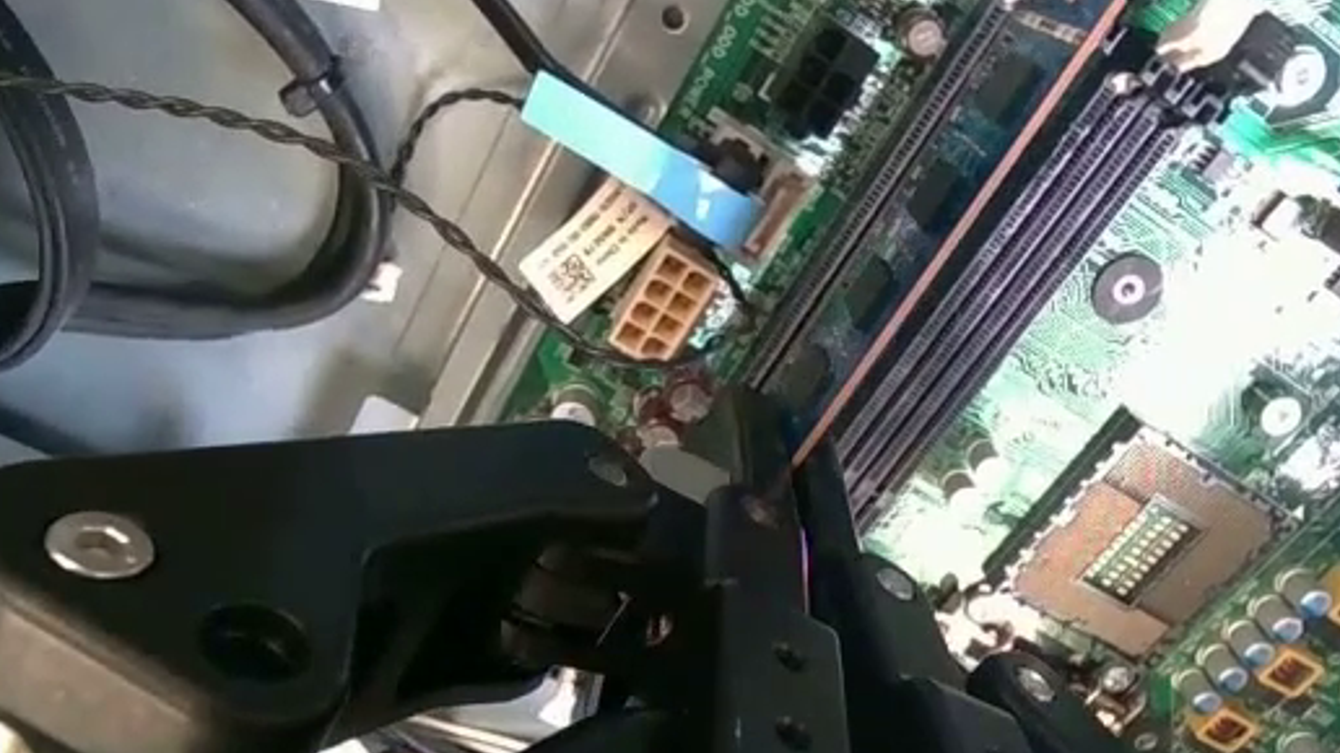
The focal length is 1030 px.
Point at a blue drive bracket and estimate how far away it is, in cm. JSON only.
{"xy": [559, 110], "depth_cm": 14.0}
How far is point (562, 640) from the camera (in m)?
0.11
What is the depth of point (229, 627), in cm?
7.0
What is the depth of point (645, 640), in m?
0.11
